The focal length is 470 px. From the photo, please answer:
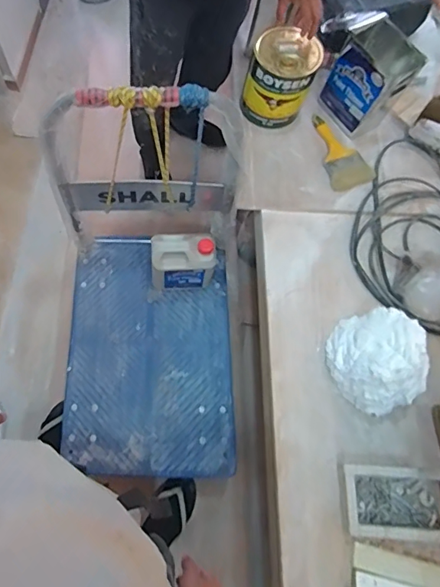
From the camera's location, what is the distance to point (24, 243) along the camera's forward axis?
1.562 meters

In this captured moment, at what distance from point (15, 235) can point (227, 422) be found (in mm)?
933

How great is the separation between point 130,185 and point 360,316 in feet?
2.005

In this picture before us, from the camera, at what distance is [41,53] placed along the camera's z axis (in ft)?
6.184

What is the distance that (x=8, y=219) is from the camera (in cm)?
158.0

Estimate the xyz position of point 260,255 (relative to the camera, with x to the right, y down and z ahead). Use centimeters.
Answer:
(9.5, -10.0, 118.0)

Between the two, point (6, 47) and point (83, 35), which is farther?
point (83, 35)

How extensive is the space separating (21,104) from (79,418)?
125.4cm

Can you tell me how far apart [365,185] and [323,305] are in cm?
32.4

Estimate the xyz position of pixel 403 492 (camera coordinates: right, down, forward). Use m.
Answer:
(0.350, 0.378, 1.060)

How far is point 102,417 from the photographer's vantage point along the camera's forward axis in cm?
133.5

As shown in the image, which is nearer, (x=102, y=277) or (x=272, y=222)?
(x=272, y=222)

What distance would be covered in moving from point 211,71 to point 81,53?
2.915 ft

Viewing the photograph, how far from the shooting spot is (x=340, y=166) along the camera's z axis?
3.953 ft

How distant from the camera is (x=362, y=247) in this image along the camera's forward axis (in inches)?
46.82

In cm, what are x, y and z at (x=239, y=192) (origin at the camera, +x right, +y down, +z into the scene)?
(4.5, -24.9, 113.7)

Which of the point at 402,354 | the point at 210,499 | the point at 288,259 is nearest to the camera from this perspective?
the point at 402,354

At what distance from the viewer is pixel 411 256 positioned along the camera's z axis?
1.146 meters

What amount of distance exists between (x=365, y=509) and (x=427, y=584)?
15.3 cm

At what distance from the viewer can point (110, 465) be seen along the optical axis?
4.264 ft

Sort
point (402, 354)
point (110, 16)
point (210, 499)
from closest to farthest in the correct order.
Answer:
1. point (402, 354)
2. point (210, 499)
3. point (110, 16)

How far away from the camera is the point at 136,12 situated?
1.028 meters
